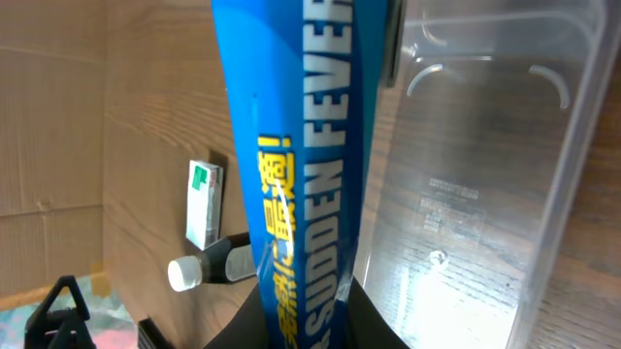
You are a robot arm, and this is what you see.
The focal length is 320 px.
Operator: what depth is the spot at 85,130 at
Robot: 32 in
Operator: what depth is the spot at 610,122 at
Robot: 7 in
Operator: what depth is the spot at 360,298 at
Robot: 3 in
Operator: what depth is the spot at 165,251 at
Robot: 23 in
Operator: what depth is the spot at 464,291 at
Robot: 9 in
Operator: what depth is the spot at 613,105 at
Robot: 7 in
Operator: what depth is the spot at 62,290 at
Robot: 16 in
